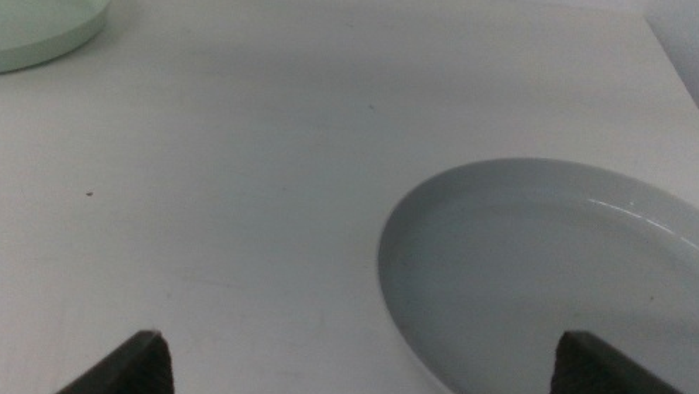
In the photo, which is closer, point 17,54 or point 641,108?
point 17,54

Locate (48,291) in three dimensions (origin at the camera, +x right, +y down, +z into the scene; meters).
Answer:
(-0.135, 0.042, 0.284)

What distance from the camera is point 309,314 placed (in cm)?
28.7

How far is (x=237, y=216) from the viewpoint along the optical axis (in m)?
0.333

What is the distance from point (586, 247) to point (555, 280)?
32mm

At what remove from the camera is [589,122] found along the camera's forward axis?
0.437m

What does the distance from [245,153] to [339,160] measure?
0.185 feet

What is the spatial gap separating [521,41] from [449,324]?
322 mm

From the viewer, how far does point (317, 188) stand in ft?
1.173

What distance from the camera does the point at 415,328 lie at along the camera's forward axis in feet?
0.918

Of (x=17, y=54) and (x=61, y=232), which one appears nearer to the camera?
(x=61, y=232)

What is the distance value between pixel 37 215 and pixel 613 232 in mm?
297

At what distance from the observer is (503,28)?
0.547 meters

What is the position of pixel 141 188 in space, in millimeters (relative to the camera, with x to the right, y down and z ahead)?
(-113, -5, 345)

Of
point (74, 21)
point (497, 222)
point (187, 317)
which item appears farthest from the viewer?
point (74, 21)

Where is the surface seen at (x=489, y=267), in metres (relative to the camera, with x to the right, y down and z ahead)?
(0.068, 0.034, 0.313)

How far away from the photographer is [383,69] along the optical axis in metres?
0.473

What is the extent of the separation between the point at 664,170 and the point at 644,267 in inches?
4.10

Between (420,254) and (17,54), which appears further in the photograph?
(17,54)

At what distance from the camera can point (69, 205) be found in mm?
328

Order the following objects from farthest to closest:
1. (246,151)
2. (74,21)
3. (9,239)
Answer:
(74,21), (246,151), (9,239)

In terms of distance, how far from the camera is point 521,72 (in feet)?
1.598

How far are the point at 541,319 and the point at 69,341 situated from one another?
0.672 ft
